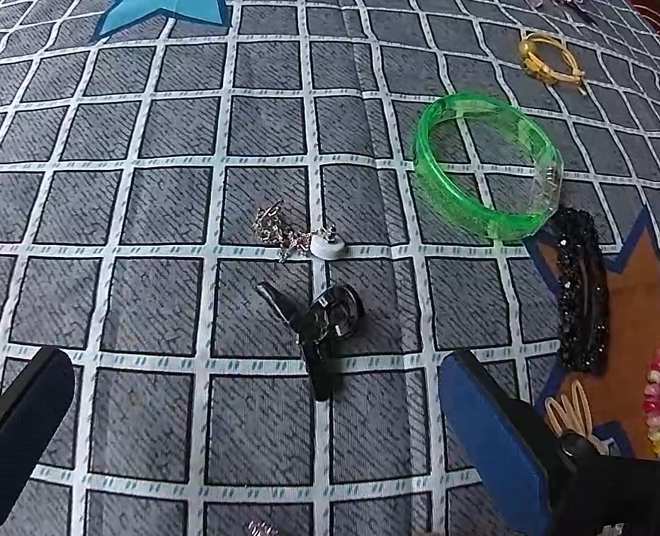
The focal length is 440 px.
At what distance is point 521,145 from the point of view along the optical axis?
20.7cm

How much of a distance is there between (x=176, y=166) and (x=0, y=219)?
0.276ft

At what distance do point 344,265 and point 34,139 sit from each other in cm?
15.9

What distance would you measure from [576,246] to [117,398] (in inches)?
7.71

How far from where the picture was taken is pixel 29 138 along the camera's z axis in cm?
16.8

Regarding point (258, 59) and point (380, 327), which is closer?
point (380, 327)

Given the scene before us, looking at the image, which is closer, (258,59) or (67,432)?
(67,432)

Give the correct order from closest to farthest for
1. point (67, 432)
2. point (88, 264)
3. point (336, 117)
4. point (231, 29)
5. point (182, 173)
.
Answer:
point (67, 432) → point (88, 264) → point (182, 173) → point (336, 117) → point (231, 29)

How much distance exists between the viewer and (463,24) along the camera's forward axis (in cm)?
25.1

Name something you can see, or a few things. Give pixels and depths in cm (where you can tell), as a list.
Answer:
- black clip [320, 330]: 14.9 cm
- chain [292, 232]
- bench [136, 139]: 17.6 cm

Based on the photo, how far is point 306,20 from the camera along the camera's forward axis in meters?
0.231

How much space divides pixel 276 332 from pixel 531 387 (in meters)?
0.100

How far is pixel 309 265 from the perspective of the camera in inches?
6.36

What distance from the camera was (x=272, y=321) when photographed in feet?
0.493

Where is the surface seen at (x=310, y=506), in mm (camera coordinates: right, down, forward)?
(-3, 76, 125)

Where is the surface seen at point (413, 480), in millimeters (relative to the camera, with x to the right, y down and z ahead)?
(30, 71, 133)

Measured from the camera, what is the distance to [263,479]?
127 millimetres

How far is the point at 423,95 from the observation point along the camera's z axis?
0.212 metres
